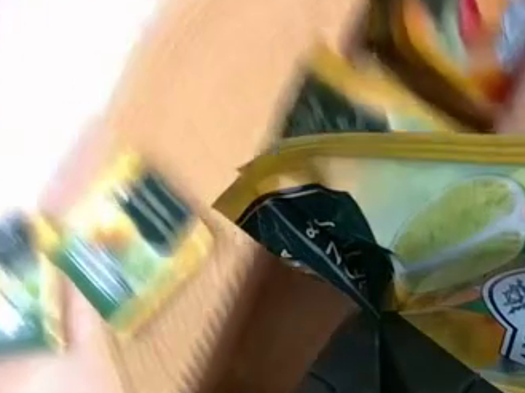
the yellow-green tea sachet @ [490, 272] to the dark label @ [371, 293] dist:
2.4 centimeters
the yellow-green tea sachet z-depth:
9.7 centimeters
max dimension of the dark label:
3.0 centimeters
